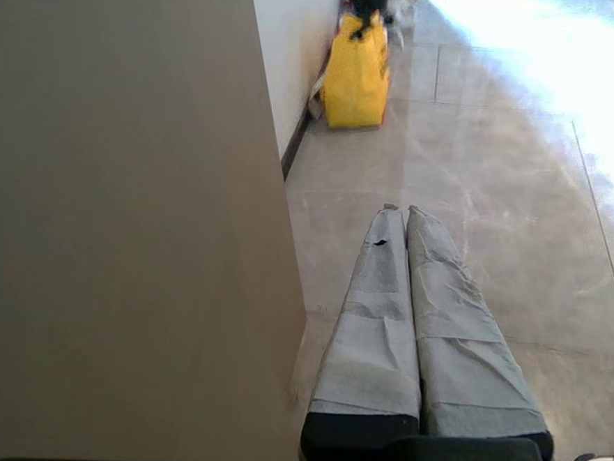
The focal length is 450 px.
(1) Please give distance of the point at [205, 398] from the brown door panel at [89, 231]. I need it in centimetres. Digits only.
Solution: 17.9
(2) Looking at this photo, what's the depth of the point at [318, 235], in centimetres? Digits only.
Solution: 103.9
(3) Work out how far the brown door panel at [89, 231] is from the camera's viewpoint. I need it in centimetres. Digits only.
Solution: 19.9
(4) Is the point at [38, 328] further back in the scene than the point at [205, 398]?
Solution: no
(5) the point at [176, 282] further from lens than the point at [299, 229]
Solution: no
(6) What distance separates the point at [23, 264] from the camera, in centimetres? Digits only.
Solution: 16.8
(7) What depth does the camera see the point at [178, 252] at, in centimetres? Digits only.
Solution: 27.4
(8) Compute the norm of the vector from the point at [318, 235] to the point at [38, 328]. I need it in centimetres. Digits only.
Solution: 87.2
